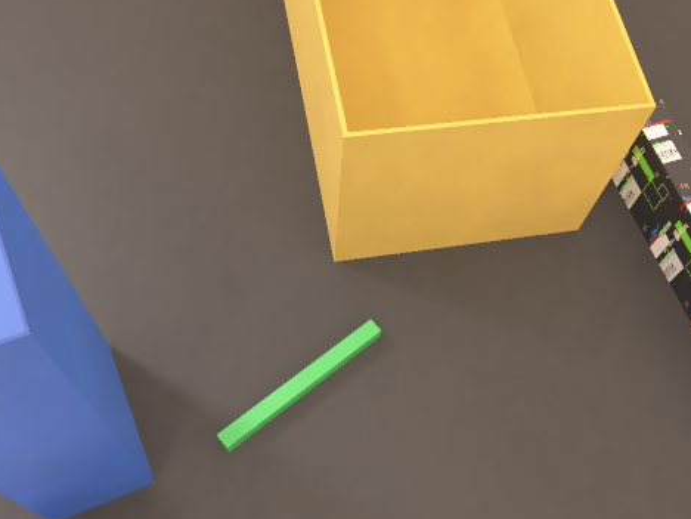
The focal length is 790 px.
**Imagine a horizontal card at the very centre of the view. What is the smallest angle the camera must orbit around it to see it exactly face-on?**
27°

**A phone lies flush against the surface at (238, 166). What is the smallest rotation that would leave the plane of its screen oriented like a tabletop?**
0°

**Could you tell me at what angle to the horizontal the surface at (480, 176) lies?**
90°

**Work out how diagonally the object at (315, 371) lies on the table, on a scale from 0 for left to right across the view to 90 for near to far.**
39°

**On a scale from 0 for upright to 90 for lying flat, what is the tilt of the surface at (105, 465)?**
0°

